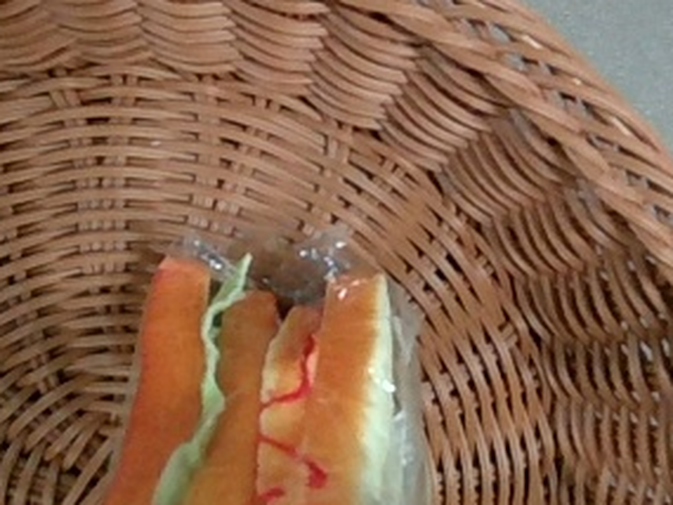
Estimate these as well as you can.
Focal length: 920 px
closest to lens, point x=253, y=322 or point x=357, y=208: point x=253, y=322
estimated depth of point x=664, y=298: 0.198 meters
measured depth of point x=159, y=126: 0.212 meters
estimated 3D distance, point x=159, y=126 to point x=664, y=298: 0.120 meters
Euclidean distance point x=572, y=317 to point x=357, y=208: 0.058 meters
spatial distance point x=230, y=145 to point x=530, y=182: 0.070 meters
point x=230, y=145 camera range: 0.216 meters
point x=530, y=182 observed depth: 0.204 meters
